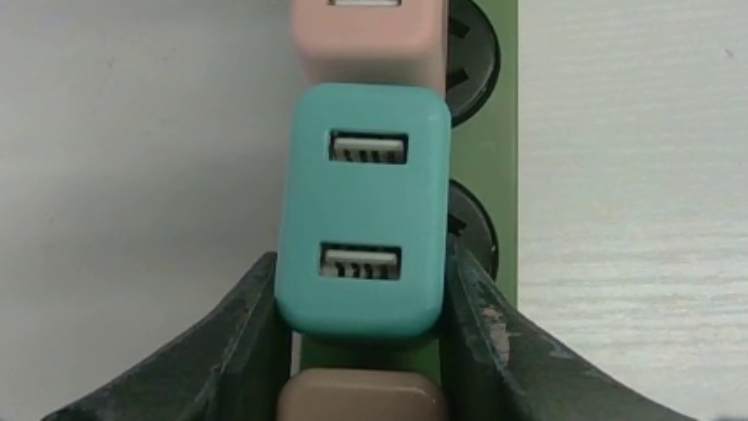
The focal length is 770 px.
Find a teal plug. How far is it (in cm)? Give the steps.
Position in the image: (361, 255)
Edge pixels: (356, 339), (371, 84)
Size in the image = sqrt((371 - 356)^2 + (339 - 84)^2) = 255 px
Real size ≈ 3.9 cm
Distance = focal length * real size / size in the image = 770 * 3.9 / 255 = 11.8 cm
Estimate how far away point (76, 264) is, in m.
0.214
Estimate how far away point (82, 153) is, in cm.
22.8
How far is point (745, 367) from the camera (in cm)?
18.5
